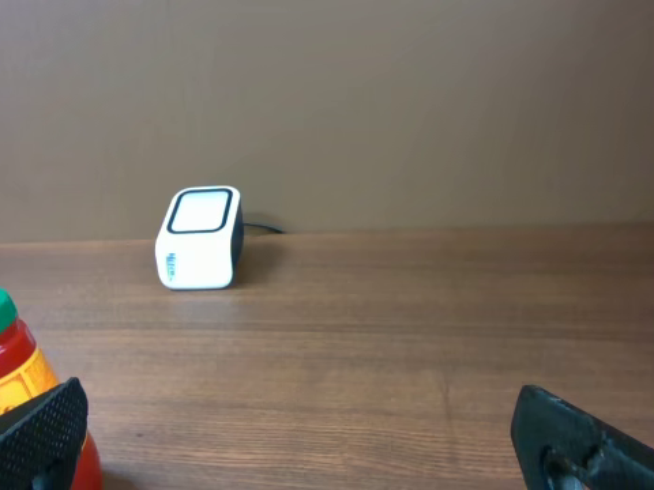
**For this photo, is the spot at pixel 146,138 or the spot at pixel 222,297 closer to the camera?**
spot at pixel 222,297

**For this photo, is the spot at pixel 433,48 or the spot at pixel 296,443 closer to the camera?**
spot at pixel 296,443

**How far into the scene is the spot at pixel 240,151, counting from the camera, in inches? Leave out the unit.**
23.2

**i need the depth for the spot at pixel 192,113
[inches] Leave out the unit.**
22.5

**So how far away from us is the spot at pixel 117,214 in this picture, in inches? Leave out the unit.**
25.2

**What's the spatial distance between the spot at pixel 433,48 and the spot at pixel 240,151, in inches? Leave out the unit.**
10.7

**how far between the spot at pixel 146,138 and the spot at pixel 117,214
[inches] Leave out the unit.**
5.2

